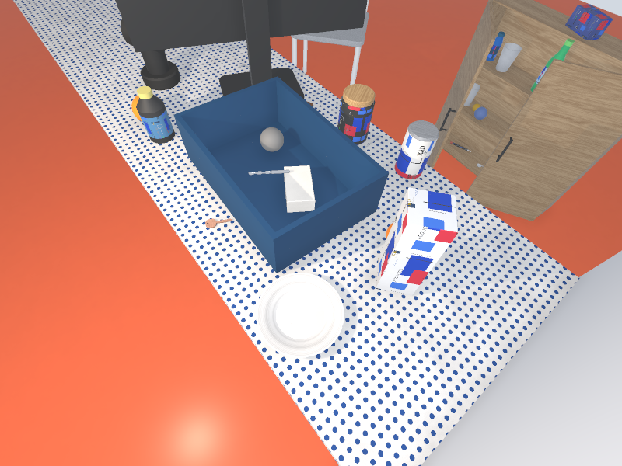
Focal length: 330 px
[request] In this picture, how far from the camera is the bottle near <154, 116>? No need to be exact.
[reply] About 756mm.
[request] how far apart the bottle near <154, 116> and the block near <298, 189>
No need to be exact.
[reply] About 376mm.
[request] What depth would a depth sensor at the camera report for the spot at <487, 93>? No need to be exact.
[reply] About 1879mm.
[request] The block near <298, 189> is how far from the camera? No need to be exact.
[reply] About 702mm.
